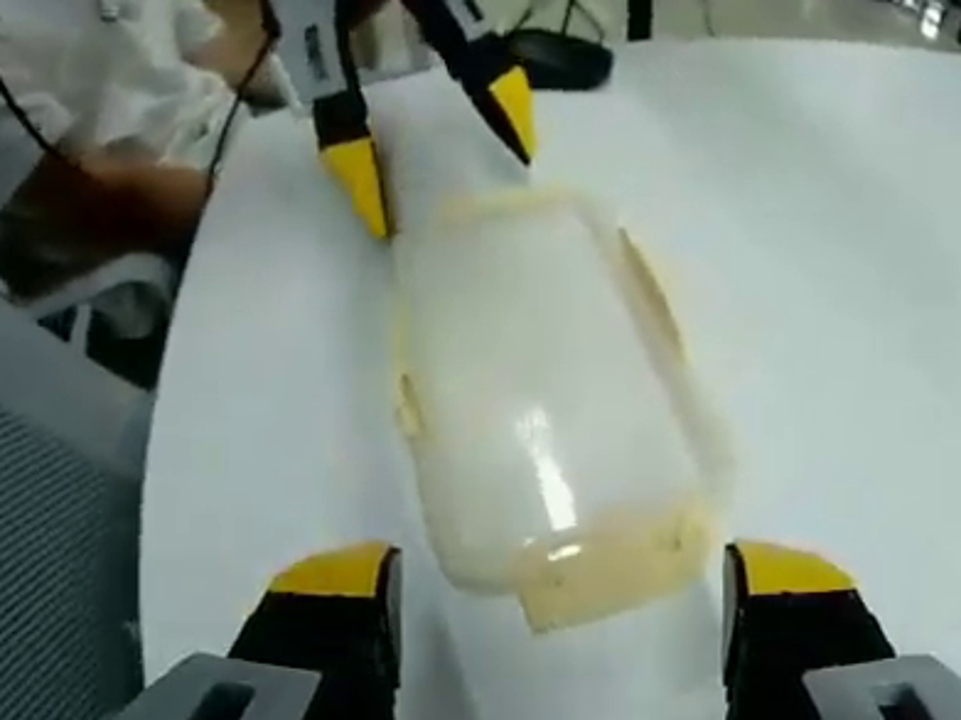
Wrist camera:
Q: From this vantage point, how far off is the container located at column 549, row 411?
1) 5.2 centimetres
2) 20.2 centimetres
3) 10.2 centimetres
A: 2) 20.2 centimetres
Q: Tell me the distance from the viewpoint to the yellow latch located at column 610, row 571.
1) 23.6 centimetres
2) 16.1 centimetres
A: 2) 16.1 centimetres
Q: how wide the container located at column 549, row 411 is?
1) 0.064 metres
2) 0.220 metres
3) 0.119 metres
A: 3) 0.119 metres
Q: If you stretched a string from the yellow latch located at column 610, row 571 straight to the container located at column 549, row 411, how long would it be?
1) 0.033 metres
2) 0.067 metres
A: 2) 0.067 metres
